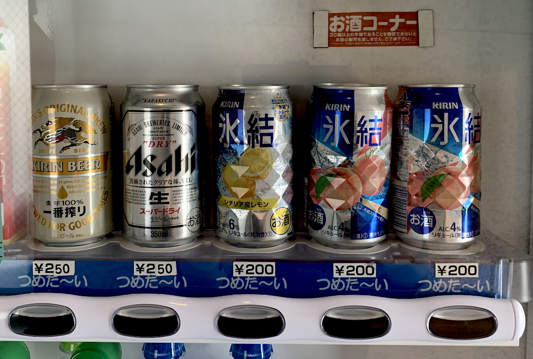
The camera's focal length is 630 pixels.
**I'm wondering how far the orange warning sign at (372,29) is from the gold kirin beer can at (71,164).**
~10.6 inches

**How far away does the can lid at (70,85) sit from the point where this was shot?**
~18.5 inches

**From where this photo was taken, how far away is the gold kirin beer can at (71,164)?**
~18.4 inches

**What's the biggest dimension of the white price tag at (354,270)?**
~1.2 inches

